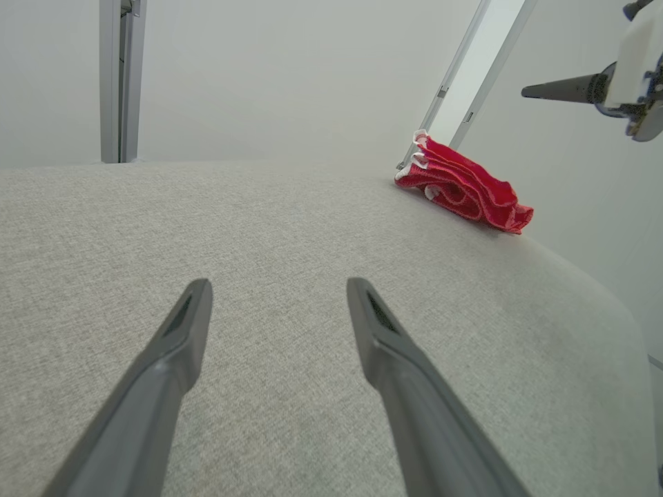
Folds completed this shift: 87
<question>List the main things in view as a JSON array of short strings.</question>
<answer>["two gripper fingers", "pale grey fabric-like surface", "folded red cloth with white trim", "metal frame posts", "white wall or panel", "part of another robot arm or gripper"]</answer>
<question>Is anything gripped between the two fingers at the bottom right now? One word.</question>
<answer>No</answer>
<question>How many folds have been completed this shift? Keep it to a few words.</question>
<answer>87 folds</answer>
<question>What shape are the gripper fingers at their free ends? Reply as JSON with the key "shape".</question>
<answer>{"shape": "tapered with rounded tips"}</answer>
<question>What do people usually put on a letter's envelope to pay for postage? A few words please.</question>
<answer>A postage stamp</answer>
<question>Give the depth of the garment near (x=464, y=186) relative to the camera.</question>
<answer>approximately 43.8 cm</answer>
